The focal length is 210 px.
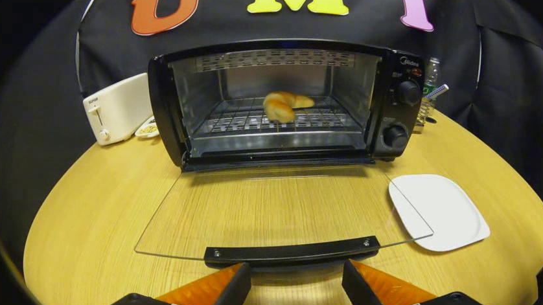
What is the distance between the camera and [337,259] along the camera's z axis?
0.135 metres

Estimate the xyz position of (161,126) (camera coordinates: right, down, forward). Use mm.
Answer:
(-139, -40, 232)

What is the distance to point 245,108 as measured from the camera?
388 millimetres

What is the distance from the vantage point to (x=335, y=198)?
0.223 m

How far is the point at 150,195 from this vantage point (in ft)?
0.832

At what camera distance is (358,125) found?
0.873 feet

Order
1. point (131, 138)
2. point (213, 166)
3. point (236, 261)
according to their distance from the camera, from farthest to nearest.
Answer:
point (131, 138) > point (213, 166) > point (236, 261)

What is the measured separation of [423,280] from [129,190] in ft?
1.313

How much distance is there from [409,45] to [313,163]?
68.3 centimetres

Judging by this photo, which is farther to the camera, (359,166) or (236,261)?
(359,166)

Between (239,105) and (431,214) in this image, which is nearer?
(431,214)

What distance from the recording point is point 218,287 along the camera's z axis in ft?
0.306

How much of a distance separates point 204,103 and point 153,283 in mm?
298

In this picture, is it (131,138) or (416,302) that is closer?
(416,302)

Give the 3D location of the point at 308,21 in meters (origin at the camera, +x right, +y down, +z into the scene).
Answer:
(0.091, -0.470, 0.514)

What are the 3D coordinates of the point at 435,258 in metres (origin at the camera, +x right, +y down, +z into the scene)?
(0.160, 0.115, 0.131)

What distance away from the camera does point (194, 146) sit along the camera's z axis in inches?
10.81

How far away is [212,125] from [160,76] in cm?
13.7

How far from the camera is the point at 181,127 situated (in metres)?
0.251

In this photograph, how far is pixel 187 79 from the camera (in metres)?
0.247

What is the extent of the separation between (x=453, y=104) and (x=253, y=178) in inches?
36.62

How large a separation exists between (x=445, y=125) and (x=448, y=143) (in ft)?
0.410

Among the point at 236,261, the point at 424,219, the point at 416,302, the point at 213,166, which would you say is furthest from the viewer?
the point at 213,166
